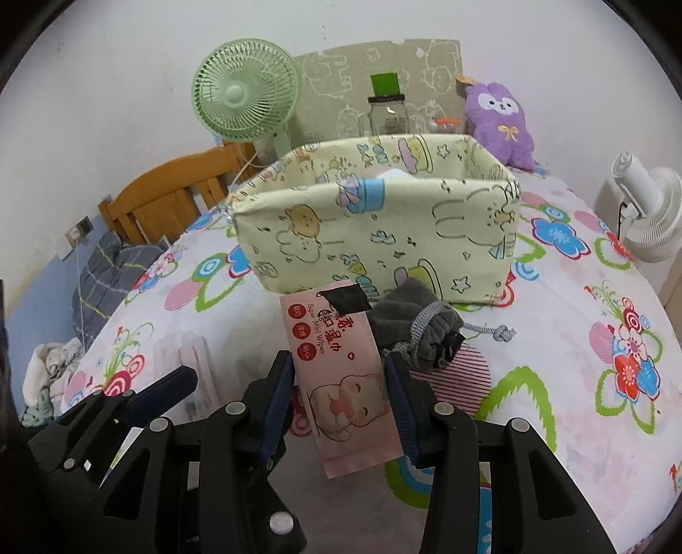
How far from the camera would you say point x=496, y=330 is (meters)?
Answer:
0.157 meters
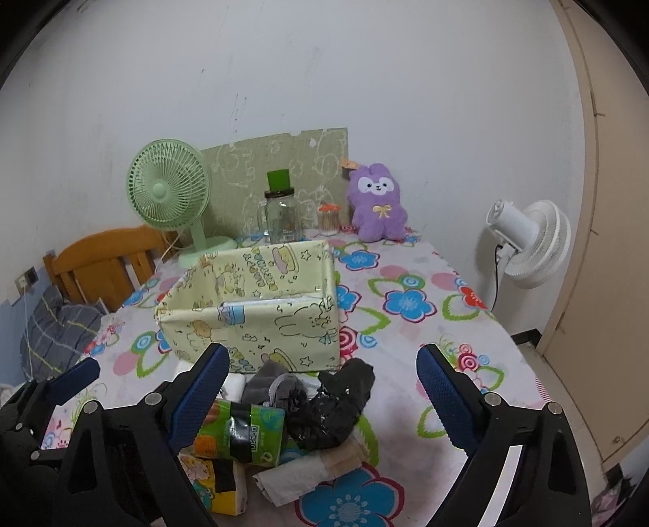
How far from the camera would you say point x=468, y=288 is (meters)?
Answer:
0.371 meters
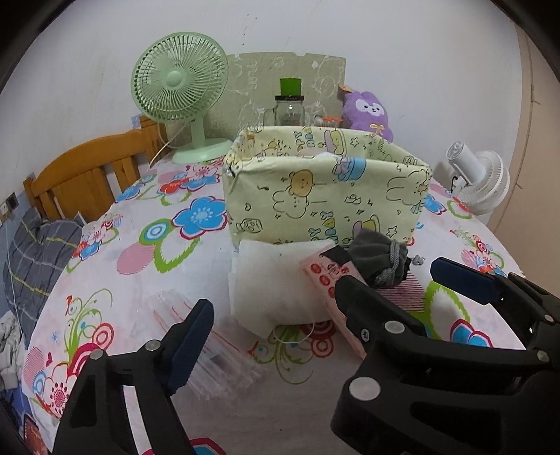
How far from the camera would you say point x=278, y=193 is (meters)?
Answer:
0.167 meters
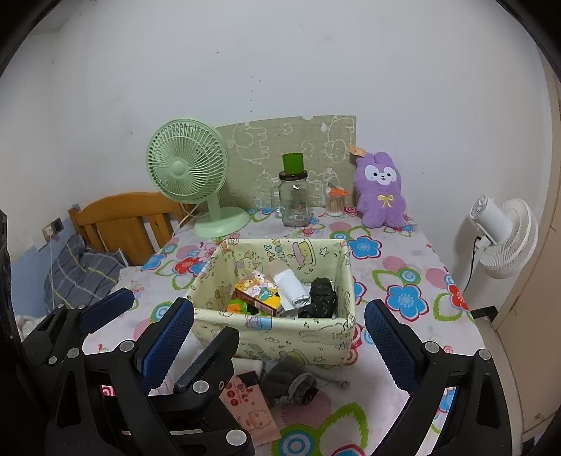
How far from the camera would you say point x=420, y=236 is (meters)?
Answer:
0.457 meters
